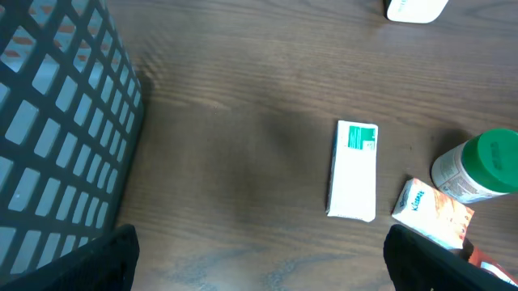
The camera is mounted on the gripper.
Question: How far across, left or right, is the white box @ (351,200) from the jaws?
Answer: right 10.5 cm

Question: Along the gripper's pointing direction, would the white box @ (351,200) lie beyond a 40 cm advance? True or false?
Answer: false

